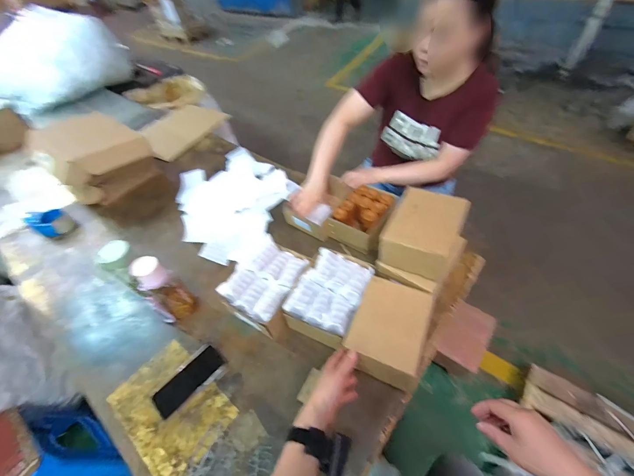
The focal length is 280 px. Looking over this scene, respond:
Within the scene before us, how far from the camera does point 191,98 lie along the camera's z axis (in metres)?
1.959

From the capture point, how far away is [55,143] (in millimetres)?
1298

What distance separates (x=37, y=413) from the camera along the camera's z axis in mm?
1083

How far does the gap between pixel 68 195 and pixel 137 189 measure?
0.358 m

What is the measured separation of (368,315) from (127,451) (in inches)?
23.11

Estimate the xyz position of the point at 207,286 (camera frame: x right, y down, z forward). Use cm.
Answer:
(-31.6, 14.1, 81.9)

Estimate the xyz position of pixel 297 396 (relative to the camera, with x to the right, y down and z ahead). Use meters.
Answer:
(-0.043, 0.343, 0.616)

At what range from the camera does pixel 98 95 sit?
1840mm

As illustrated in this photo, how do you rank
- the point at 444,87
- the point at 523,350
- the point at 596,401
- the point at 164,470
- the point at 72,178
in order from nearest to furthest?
the point at 164,470
the point at 444,87
the point at 72,178
the point at 596,401
the point at 523,350

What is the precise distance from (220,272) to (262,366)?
12.09 inches

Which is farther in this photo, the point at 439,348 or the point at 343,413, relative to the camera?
the point at 439,348

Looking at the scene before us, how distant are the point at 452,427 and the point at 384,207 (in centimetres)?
104.8

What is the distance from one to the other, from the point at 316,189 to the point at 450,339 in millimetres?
916

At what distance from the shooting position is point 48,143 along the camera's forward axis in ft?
4.188

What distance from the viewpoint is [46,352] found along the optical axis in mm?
1138

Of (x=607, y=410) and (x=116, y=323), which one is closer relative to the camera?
(x=116, y=323)

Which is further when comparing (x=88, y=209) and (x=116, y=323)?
(x=88, y=209)

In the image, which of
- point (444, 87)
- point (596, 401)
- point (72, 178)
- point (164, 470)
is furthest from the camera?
point (596, 401)

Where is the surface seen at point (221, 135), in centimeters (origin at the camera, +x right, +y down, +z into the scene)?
(-71.9, -77.1, 212.9)

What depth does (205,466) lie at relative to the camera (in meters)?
0.553

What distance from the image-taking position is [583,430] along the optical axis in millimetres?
1063

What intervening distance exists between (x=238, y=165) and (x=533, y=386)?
4.821ft

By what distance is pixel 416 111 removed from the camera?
873 millimetres
